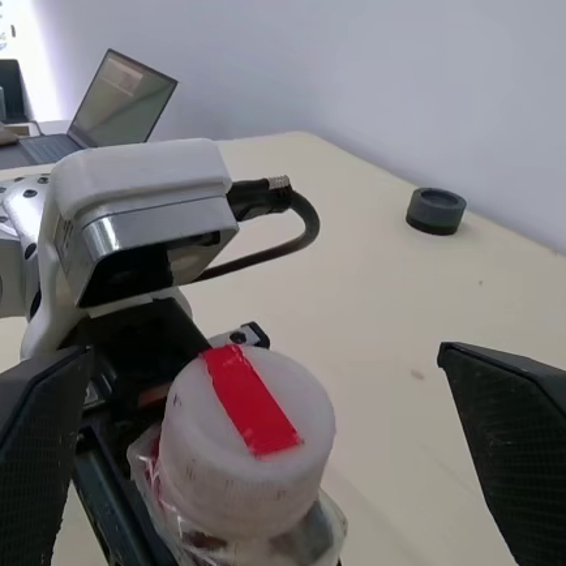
pos of the red label strip relative to cam, x right, y down, z forward, in mm
=> [10, 24, 113]
